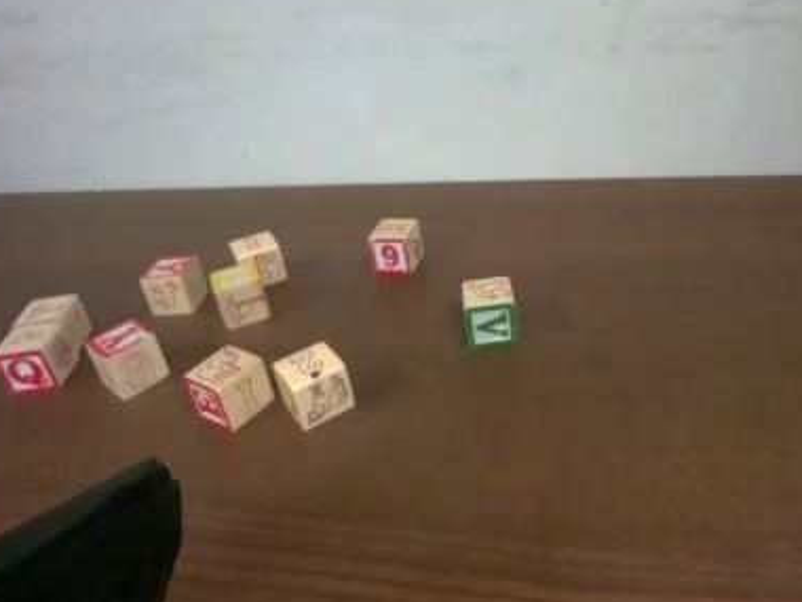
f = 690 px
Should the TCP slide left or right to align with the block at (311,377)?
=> Left
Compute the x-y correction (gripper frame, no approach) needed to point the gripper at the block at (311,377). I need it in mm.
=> Left: 102 mm, down: 136 mm
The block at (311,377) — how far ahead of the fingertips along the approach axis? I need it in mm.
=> Approx. 222 mm
